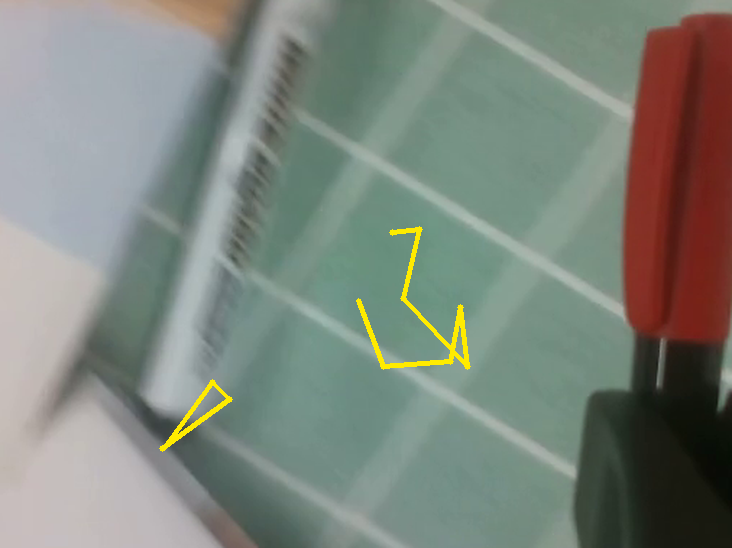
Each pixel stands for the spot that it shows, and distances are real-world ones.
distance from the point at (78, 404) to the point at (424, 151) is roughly 11.2 cm
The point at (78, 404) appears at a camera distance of 22.3 cm.
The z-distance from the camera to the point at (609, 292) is 23.2 cm.
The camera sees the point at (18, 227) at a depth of 22.2 cm.
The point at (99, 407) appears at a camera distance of 22.3 cm.
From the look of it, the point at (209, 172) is 22.2 cm from the camera.
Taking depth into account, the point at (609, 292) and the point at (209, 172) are 10.9 cm apart.
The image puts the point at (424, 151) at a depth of 23.3 cm.
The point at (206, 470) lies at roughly 23.7 cm from the camera.
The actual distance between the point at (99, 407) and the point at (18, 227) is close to 5.1 cm.
